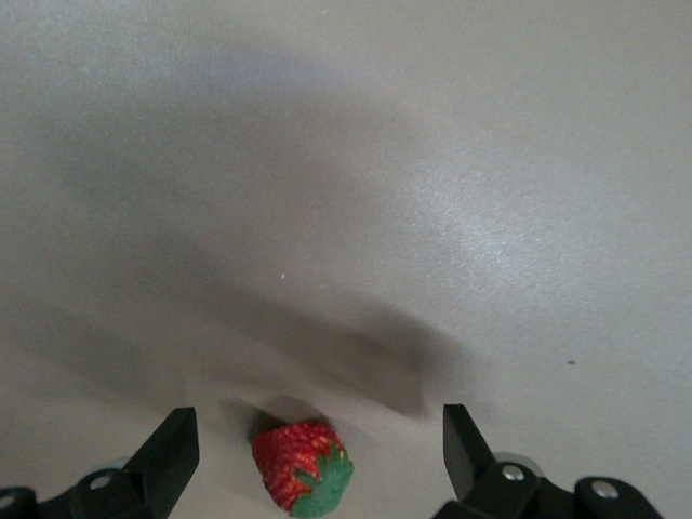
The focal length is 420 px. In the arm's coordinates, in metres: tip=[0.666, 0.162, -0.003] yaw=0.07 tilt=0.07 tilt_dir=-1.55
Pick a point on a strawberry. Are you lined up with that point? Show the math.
Strawberry: pixel (302, 466)
Spot straight below the gripper: (321, 413)
Error right in the picture ≈ -0.005 m
Error up in the picture ≈ -0.006 m
Picture right, in the arm's axes = (cos(yaw), sin(yaw)) = (cos(0.07), sin(0.07)) = (0.998, 0.070)
Picture up, in the arm's axes = (-sin(yaw), cos(yaw)) = (-0.070, 0.998)
Move = error right · picture right + error up · picture up = -0.005 · (0.998, 0.070) + (-0.006) · (-0.070, 0.998) = (-0.005, -0.006) m
Goal = tip + move = (0.666, 0.162) + (-0.005, -0.006) = (0.661, 0.156) m
Length of the move = √((-0.005)² + (-0.006)²) = 0.008 m
Lined up (within 0.02 m)? 0.008 < 0.02, so yes
